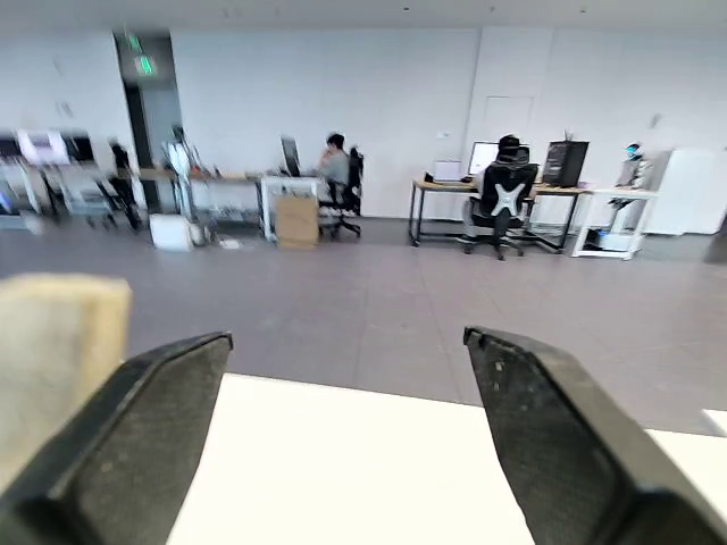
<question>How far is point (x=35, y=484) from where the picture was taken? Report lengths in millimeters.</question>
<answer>47 millimeters</answer>
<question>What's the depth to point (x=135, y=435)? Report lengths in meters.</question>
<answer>0.061 meters</answer>
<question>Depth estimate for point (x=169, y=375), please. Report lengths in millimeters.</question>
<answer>71 millimeters</answer>
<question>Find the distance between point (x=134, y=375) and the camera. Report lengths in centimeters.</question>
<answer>6.5 centimeters</answer>
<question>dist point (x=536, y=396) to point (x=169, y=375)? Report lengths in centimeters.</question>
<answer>7.3 centimeters</answer>
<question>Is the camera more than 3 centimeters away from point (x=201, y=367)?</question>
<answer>yes</answer>
